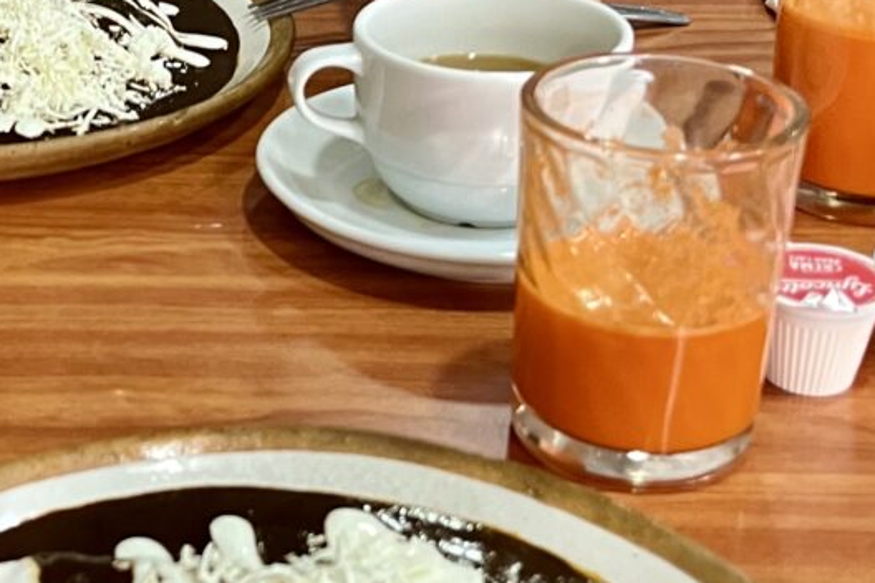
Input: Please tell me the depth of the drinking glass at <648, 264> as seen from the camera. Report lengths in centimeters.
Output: 66.4 centimeters.
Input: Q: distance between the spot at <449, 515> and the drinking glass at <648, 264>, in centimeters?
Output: 9.7 centimeters.
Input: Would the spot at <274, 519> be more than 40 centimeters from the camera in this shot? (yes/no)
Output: Yes.
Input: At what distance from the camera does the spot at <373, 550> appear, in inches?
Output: 23.8 inches.
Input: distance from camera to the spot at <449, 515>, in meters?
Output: 0.624 meters.
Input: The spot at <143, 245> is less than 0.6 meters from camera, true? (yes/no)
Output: No.
